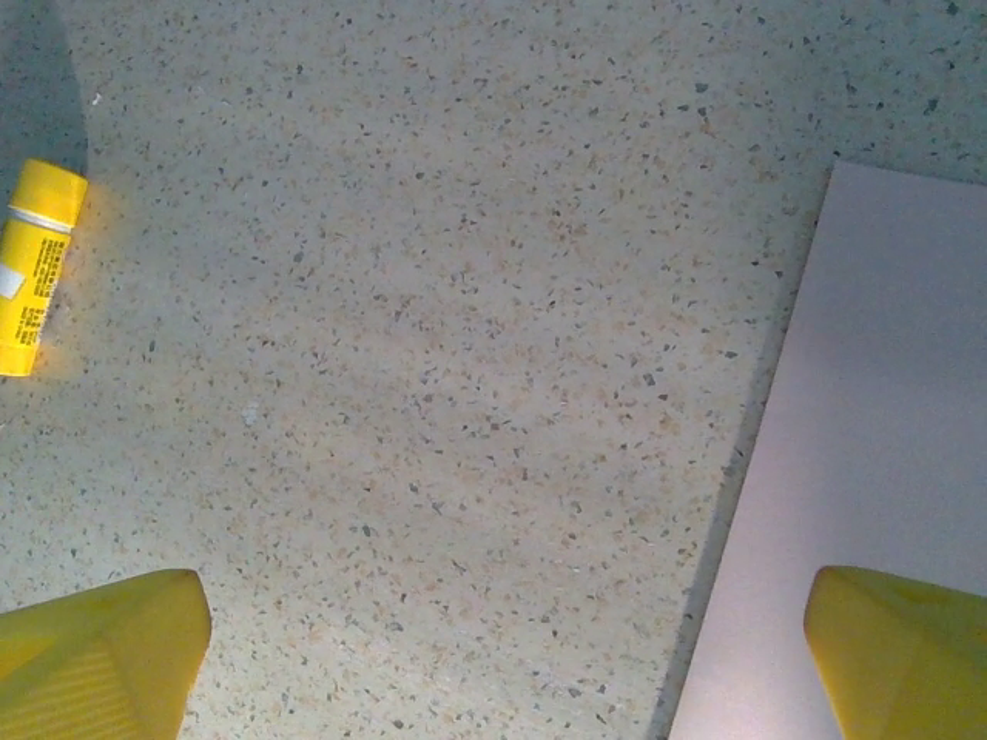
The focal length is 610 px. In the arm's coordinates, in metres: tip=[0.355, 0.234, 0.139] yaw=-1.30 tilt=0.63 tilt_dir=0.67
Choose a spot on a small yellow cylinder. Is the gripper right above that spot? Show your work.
Small yellow cylinder: pixel (47, 204)
Spot straight below the gripper: (601, 512)
Offset right in the image ≈ -0.248 m
Offset up in the image ≈ 0.136 m
Image right, in the arm's axes = (cos(yaw), sin(yaw)) = (cos(-1.30), sin(-1.30)) = (0.267, -0.964)
Image up, in the arm's axes = (-sin(yaw), cos(yaw)) = (0.964, 0.267)
Move = offset right × image right + offset up × image up = -0.248 × (0.267, -0.964) + 0.136 × (0.964, 0.267) = (0.065, 0.275) m
Target = tip + move = (0.355, 0.234) + (0.065, 0.275) = (0.420, 0.509) m
Length of the move = √(0.065² + 0.275²) = 0.283 m
Lined up (within 0.02 m)? 0.283 ≥ 0.02, so no
